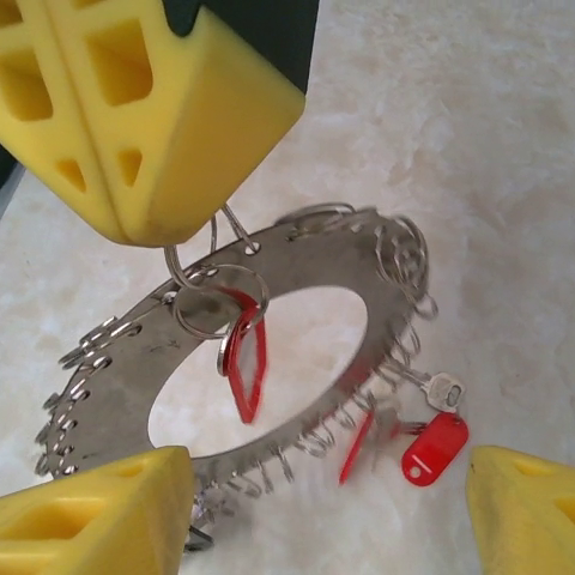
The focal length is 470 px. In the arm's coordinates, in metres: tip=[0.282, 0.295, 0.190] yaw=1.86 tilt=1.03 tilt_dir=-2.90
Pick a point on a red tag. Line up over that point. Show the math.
Red tag: pixel (435, 449)
Spot straight below the gripper: (304, 547)
Offset right in the picture: about 0.072 m
Offset up in the picture: about 0.049 m
Picture right, in the arm's axes = (cos(yaw), sin(yaw)) = (cos(1.86), sin(1.86)) = (-0.285, 0.958)
Picture up, in the arm's axes = (-sin(yaw), cos(yaw)) = (-0.958, -0.285)
Move = offset right * picture right + offset up * picture up = 0.072 * (-0.285, 0.958) + 0.049 * (-0.958, -0.285) = (-0.067, 0.055) m
Goal = tip + move = (0.282, 0.295) + (-0.067, 0.055) = (0.215, 0.350) m
Distance to move = sqrt((-0.067)^2 + 0.055^2) = 0.087 m
Lined up already (within 0.02 m)? 0.087 >= 0.02, so no
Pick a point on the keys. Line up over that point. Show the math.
Keys: pixel (441, 389)
Spot straight below the gripper: (304, 547)
Offset right in the picture: about 0.082 m
Offset up in the picture: about 0.086 m
Picture right, in the arm's axes = (cos(yaw), sin(yaw)) = (cos(1.86), sin(1.86)) = (-0.285, 0.958)
Picture up, in the arm's axes = (-sin(yaw), cos(yaw)) = (-0.958, -0.285)
Move = offset right * picture right + offset up * picture up = 0.082 * (-0.285, 0.958) + 0.086 * (-0.958, -0.285) = (-0.106, 0.054) m
Goal = tip + move = (0.282, 0.295) + (-0.106, 0.054) = (0.176, 0.349) m
Distance to move = sqrt((-0.106)^2 + 0.054^2) = 0.119 m
Lined up already (within 0.02 m)? 0.119 >= 0.02, so no
